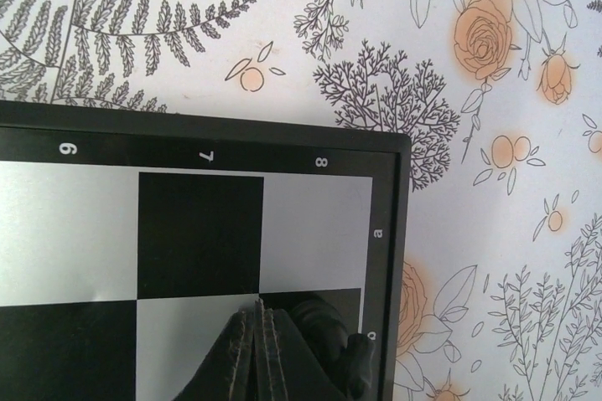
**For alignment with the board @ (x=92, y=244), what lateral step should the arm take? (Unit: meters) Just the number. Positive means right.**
-0.041

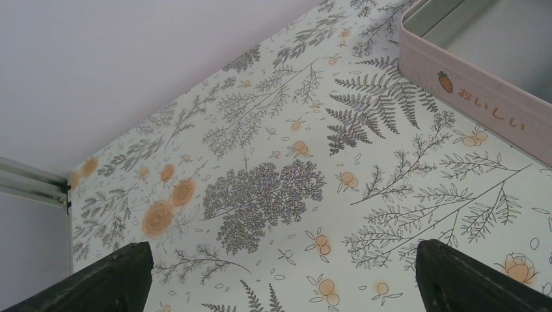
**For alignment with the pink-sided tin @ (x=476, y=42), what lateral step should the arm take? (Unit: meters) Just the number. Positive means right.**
0.194

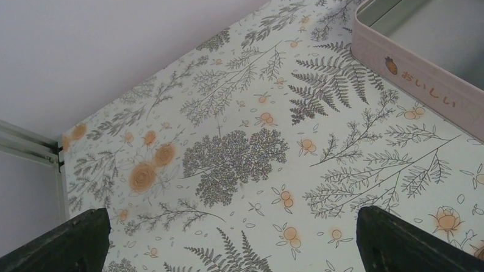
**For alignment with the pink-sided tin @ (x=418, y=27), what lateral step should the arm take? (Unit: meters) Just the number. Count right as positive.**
0.222

